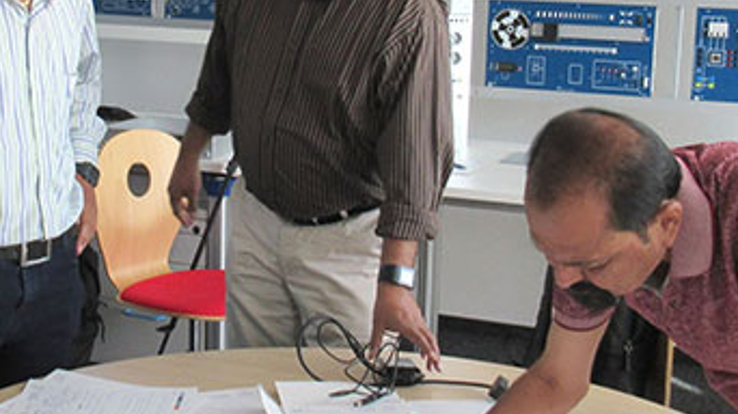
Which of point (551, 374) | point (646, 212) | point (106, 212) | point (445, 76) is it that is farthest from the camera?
point (106, 212)

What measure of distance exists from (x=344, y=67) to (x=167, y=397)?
694 millimetres

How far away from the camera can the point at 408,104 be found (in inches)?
83.7

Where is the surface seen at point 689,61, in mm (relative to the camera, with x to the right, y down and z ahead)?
(1021, -468, 3982)

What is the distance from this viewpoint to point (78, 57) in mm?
2280

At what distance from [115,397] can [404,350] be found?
0.57m

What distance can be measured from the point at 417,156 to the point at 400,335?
0.32m

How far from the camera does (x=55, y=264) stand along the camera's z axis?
2.13 meters

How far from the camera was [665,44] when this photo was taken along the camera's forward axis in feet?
13.1

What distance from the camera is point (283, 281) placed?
2.32m

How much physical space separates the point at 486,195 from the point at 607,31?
88 centimetres

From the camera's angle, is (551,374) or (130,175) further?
(130,175)

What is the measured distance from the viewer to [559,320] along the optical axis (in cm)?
162

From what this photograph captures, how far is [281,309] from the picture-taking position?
236 cm

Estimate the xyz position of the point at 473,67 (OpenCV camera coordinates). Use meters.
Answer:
(0.36, -0.49, 4.29)

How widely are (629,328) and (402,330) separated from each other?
1329mm

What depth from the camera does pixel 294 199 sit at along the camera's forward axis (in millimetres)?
2259

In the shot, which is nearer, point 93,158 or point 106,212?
point 93,158

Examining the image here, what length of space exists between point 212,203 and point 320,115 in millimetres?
1553

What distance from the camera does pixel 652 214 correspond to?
4.42 feet

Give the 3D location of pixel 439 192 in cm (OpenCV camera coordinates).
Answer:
(12, -3, 219)

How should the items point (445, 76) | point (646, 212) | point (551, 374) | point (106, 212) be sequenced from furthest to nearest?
point (106, 212) → point (445, 76) → point (551, 374) → point (646, 212)

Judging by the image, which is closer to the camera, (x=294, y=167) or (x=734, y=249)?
(x=734, y=249)
